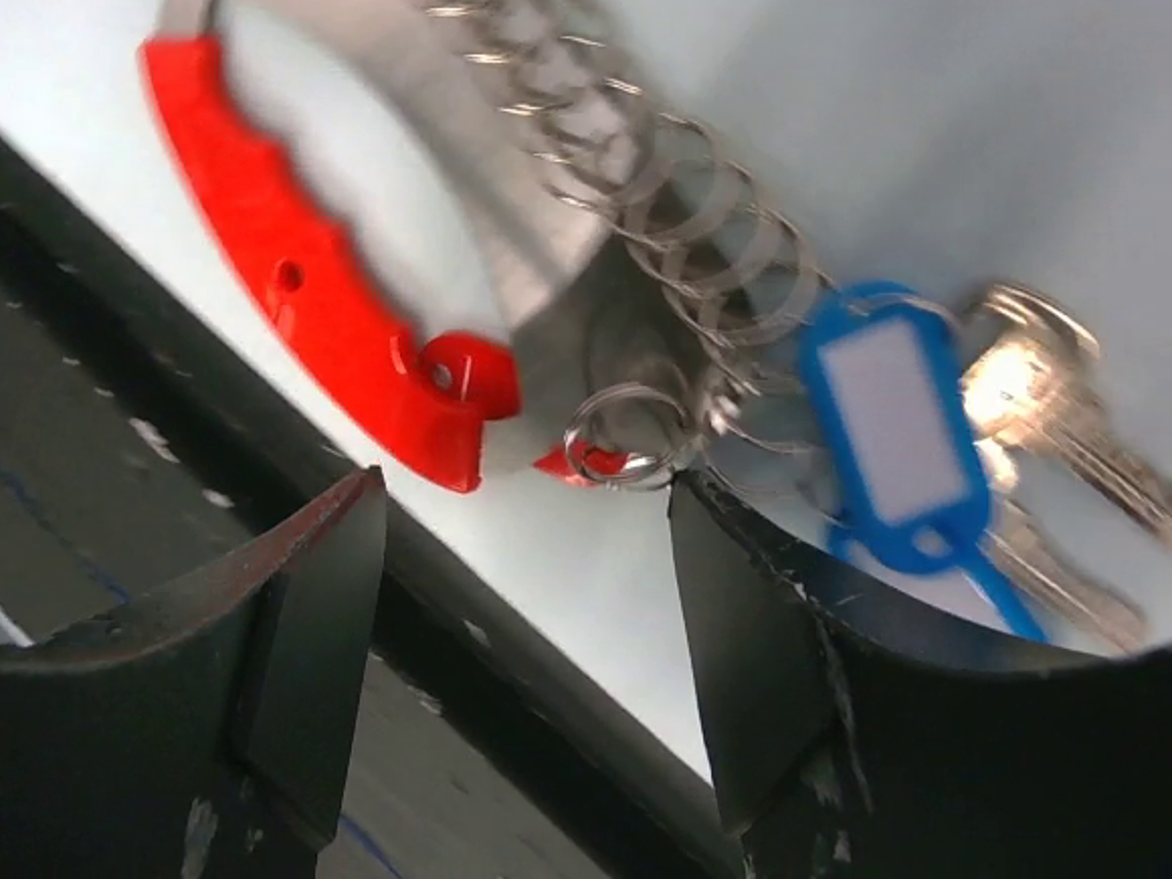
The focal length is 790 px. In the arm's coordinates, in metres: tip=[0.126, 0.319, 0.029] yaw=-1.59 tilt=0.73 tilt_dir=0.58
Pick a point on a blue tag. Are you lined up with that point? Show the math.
Blue tag: at (877, 362)
Going straight down, the gripper lands at: (553, 467)
Error right in the image ≈ 0.057 m
Error up in the image ≈ 0.029 m
Image right, in the arm's axes = (cos(yaw), sin(yaw)) = (cos(-1.59), sin(-1.59)) = (-0.019, -1.000)
Image up, in the arm's axes = (-sin(yaw), cos(yaw)) = (1.000, -0.019)
Move = error right × image right + error up × image up = 0.057 × (-0.019, -1.000) + 0.029 × (1.000, -0.019) = (0.028, -0.058) m
Goal = tip + move = (0.126, 0.319) + (0.028, -0.058) = (0.154, 0.261) m
Length of the move = √(0.028² + (-0.058)²) = 0.064 m
Lined up (within 0.02 m)? 0.064 ≥ 0.02, so no
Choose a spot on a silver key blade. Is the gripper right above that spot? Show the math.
Silver key blade: at (1021, 554)
Going straight down, the gripper lands at: (553, 467)
Error right in the image ≈ 0.082 m
Error up in the image ≈ -0.002 m
Image right, in the arm's axes = (cos(yaw), sin(yaw)) = (cos(-1.59), sin(-1.59)) = (-0.019, -1.000)
Image up, in the arm's axes = (-sin(yaw), cos(yaw)) = (1.000, -0.019)
Move = error right × image right + error up × image up = 0.082 × (-0.019, -1.000) + (-0.002) × (1.000, -0.019) = (-0.004, -0.082) m
Goal = tip + move = (0.126, 0.319) + (-0.004, -0.082) = (0.122, 0.237) m
Length of the move = √((-0.004)² + (-0.082)²) = 0.082 m
Lined up (within 0.02 m)? 0.082 ≥ 0.02, so no
